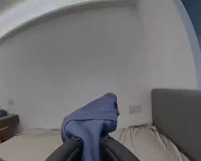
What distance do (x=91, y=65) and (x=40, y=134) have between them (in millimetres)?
1238

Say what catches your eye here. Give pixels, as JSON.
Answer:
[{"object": "shirt", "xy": [92, 120]}]

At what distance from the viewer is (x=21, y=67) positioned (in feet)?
5.131

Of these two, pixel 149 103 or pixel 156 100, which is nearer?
pixel 156 100

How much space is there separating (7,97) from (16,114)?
1.321ft

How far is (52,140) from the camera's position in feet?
3.502

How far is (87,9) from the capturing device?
1.524 m

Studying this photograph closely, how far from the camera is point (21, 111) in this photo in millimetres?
1519

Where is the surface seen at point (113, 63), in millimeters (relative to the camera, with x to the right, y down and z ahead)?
(177, -232, 1463)

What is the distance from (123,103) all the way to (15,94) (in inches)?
75.13

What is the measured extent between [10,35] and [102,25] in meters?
1.864

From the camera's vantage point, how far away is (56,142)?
104.5 centimetres

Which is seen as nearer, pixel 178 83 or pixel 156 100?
pixel 178 83

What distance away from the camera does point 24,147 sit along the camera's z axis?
0.830 m

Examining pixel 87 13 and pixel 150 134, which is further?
pixel 87 13

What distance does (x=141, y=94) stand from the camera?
1411mm

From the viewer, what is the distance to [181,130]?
641 mm

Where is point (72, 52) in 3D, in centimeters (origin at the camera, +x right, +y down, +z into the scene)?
(-40.6, -41.6, 151.1)
